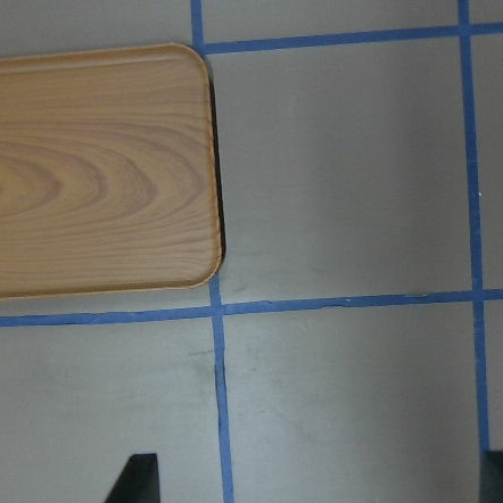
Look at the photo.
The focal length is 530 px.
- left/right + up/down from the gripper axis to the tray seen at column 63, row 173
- Left by 21.2 cm, then up by 11.7 cm.
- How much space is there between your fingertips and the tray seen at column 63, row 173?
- 42.3 cm.
